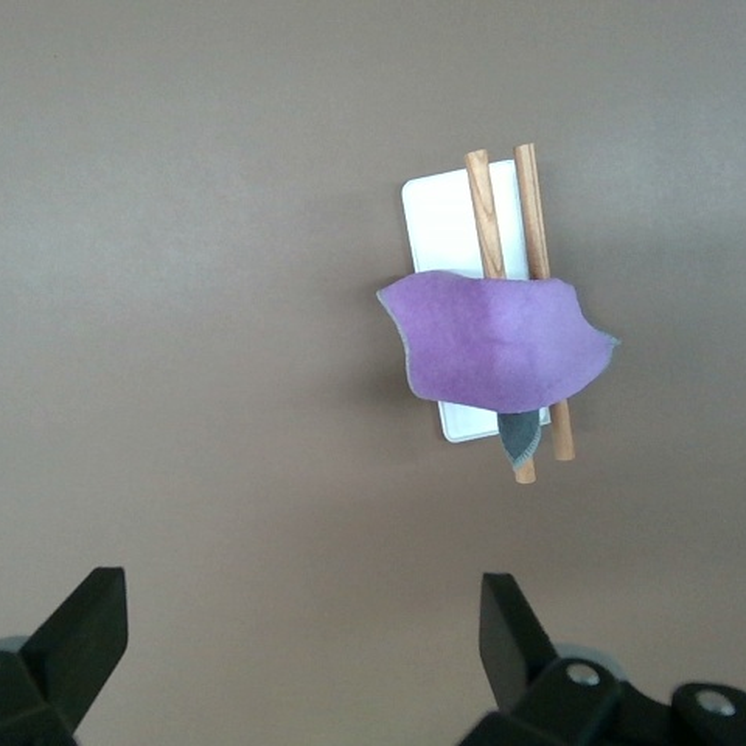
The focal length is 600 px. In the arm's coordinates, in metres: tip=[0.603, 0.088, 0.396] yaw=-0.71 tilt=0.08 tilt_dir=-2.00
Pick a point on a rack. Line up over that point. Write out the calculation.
Rack: pixel (442, 216)
Where the gripper would land: (322, 375)
Offset right in the image ≈ 0.108 m
Offset up in the image ≈ 0.139 m
Image right, in the arm's axes = (cos(yaw), sin(yaw)) = (cos(-0.71), sin(-0.71)) = (0.758, -0.652)
Image up, in the arm's axes = (-sin(yaw), cos(yaw)) = (0.652, 0.758)
Move = offset right * image right + offset up * image up = 0.108 * (0.758, -0.652) + 0.139 * (0.652, 0.758) = (0.172, 0.035) m
Target = tip + move = (0.603, 0.088) + (0.172, 0.035) = (0.775, 0.123) m
Length of the move = sqrt(0.172^2 + 0.035^2) = 0.176 m
Lined up already (within 0.02 m)? 0.176 >= 0.02, so no
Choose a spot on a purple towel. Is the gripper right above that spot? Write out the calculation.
Purple towel: pixel (495, 342)
Where the gripper would land: (322, 375)
Offset right in the image ≈ 0.123 m
Offset up in the image ≈ 0.041 m
Image right, in the arm's axes = (cos(yaw), sin(yaw)) = (cos(-0.71), sin(-0.71)) = (0.758, -0.652)
Image up, in the arm's axes = (-sin(yaw), cos(yaw)) = (0.652, 0.758)
Move = offset right * image right + offset up * image up = 0.123 * (0.758, -0.652) + 0.041 * (0.652, 0.758) = (0.120, -0.049) m
Target = tip + move = (0.603, 0.088) + (0.120, -0.049) = (0.723, 0.039) m
Length of the move = sqrt(0.120^2 + (-0.049)^2) = 0.130 m
Lined up (within 0.02 m)? 0.130 >= 0.02, so no
